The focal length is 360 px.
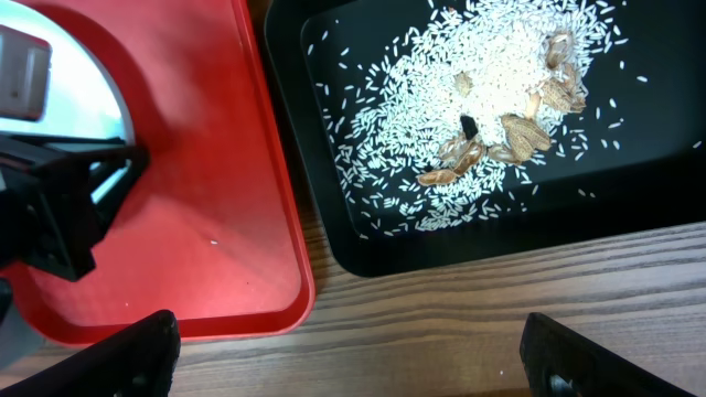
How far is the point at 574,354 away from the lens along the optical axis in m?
0.073

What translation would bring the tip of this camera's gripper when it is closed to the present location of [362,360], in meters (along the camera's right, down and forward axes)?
(0.012, 0.109, 0.222)

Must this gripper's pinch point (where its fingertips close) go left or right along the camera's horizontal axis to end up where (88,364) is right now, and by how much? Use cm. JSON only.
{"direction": "left", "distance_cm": 4.7}

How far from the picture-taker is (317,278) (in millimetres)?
297

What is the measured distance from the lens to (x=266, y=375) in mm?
339

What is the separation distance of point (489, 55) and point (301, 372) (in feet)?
0.995

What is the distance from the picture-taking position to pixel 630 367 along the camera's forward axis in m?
0.064

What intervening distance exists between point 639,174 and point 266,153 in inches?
10.09

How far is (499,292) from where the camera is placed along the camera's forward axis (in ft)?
0.913

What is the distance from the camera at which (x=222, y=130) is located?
10.51 inches

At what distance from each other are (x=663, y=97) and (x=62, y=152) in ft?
1.156

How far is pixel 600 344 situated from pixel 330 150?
260mm

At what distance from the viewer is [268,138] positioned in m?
0.263

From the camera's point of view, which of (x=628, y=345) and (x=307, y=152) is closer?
(x=307, y=152)

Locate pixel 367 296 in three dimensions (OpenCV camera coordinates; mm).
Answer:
(15, 81, 295)

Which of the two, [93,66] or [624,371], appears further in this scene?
[93,66]

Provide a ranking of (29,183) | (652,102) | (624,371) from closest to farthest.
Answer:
(624,371)
(29,183)
(652,102)

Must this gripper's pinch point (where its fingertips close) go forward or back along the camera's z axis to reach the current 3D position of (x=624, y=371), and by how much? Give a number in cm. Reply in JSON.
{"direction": "back", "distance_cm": 3.2}

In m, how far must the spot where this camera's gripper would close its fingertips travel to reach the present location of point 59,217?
0.168

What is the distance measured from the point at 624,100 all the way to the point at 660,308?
0.525ft

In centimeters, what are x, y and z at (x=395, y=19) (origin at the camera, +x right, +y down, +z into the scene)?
(2.9, -11.4, 22.7)

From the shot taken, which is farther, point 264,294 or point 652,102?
point 264,294

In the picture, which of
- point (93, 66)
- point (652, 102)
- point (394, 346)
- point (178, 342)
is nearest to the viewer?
point (178, 342)

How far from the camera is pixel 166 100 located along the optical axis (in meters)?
0.266

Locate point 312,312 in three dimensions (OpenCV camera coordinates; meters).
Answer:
(-0.032, 0.099, 0.308)

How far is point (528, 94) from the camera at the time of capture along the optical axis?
8.75 inches

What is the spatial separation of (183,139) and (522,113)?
0.795 feet
